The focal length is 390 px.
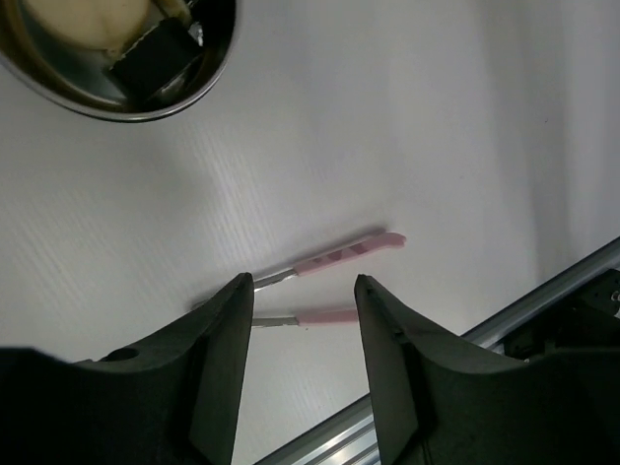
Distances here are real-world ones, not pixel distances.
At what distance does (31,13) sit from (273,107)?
14.3cm

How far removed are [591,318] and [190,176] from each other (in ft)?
1.524

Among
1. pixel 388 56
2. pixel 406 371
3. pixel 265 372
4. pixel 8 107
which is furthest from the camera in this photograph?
pixel 265 372

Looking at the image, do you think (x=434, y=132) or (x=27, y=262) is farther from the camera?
(x=434, y=132)

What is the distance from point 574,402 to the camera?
3.4 centimetres

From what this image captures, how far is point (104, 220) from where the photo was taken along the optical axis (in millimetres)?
247

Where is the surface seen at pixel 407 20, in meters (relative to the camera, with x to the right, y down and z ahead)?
(0.076, -0.166, 0.298)

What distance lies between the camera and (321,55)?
0.278 m

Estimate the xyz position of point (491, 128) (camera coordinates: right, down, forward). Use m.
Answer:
(0.170, -0.097, 0.358)

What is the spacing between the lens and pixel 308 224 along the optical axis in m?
0.306

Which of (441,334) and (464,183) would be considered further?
(464,183)

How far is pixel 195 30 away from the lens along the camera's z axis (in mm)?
227

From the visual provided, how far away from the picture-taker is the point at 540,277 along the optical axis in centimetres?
44.2

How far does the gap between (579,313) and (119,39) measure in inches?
20.75

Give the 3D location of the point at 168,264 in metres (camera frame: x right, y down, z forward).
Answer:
(-0.100, 0.023, 0.270)

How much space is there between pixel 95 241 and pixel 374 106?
0.224 m

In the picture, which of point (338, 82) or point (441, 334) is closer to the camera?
point (441, 334)

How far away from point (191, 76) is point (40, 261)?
0.491ft

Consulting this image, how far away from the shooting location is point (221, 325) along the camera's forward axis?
0.310 ft

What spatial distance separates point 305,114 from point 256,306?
0.152 meters

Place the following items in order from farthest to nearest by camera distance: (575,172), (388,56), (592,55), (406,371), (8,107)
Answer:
(575,172), (592,55), (388,56), (8,107), (406,371)

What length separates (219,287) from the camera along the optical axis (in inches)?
11.37

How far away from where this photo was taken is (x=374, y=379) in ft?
0.391
